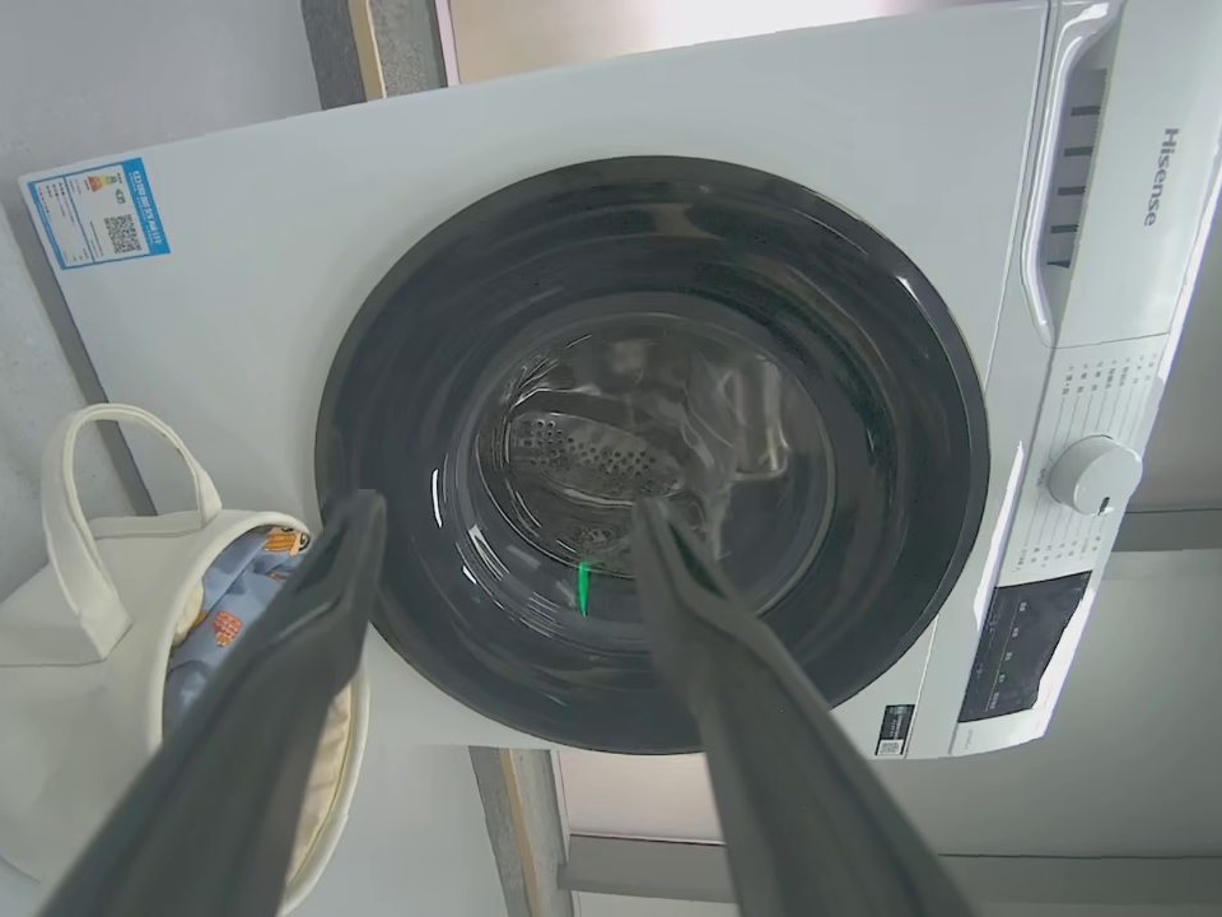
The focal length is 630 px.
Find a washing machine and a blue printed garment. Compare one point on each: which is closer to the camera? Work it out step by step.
Washing machine: at (754, 278), depth ≈ 41.5 cm
Blue printed garment: at (256, 562), depth ≈ 46.8 cm
Compare the depths: 41.5 < 46.8
Answer: washing machine
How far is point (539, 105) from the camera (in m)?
0.404
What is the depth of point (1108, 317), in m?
0.400
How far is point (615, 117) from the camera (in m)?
0.398
